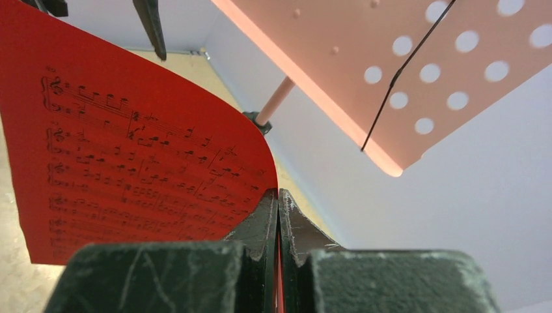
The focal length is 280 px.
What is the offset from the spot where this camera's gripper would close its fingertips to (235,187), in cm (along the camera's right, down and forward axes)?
(-2.4, -1.1, 1.0)

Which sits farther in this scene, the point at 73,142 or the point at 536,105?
the point at 536,105

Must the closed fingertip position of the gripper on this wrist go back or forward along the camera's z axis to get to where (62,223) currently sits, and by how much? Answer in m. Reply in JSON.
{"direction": "forward", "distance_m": 0.022}

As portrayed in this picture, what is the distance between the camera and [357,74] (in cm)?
34.1

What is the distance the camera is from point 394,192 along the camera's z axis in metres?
0.753

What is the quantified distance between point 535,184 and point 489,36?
0.464m

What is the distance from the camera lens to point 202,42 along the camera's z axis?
1074 mm

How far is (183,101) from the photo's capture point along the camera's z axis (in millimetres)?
129

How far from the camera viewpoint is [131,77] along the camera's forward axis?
4.87 inches

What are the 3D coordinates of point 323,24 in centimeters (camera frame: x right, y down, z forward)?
(5.0, -16.0, 33.2)

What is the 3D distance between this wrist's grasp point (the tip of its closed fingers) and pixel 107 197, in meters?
0.099

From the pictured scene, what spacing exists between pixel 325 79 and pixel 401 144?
126mm

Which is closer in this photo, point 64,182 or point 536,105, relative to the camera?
point 64,182

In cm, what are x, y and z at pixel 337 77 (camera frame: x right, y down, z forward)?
(7.0, -10.3, 35.2)

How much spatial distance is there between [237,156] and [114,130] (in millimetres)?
60

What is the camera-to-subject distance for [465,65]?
0.292 meters

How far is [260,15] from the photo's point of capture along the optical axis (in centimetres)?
35.8

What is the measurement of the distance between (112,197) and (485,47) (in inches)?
13.81

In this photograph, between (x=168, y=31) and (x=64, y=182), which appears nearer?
(x=64, y=182)

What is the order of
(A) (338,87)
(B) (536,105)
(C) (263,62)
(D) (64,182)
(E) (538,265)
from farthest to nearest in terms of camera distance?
(C) (263,62)
(E) (538,265)
(B) (536,105)
(A) (338,87)
(D) (64,182)

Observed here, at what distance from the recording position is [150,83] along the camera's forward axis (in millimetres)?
125

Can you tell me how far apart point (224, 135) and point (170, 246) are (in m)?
0.109

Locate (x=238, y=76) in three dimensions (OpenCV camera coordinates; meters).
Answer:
(-0.153, -0.300, 1.015)

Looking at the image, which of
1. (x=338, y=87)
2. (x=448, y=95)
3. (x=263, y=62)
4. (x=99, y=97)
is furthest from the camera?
(x=263, y=62)

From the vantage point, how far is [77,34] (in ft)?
0.373

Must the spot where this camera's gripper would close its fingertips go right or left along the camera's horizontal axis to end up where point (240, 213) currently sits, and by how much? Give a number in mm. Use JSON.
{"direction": "left", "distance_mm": 22}

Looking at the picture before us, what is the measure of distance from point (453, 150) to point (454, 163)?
0.106ft
